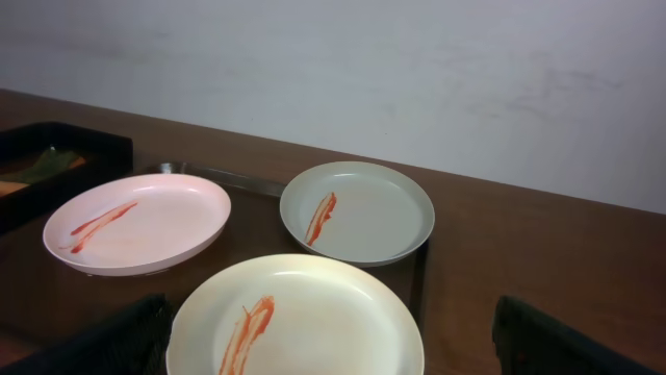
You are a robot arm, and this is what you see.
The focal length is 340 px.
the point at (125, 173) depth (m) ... 0.497
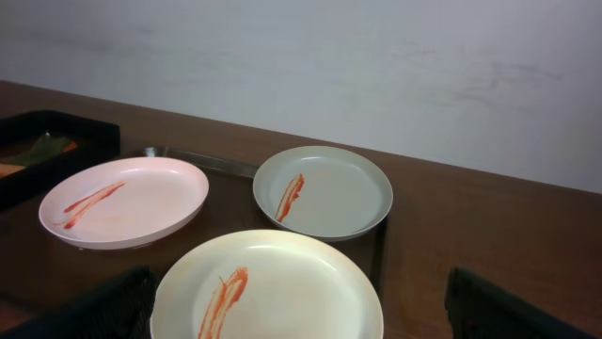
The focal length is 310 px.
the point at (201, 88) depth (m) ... 0.672
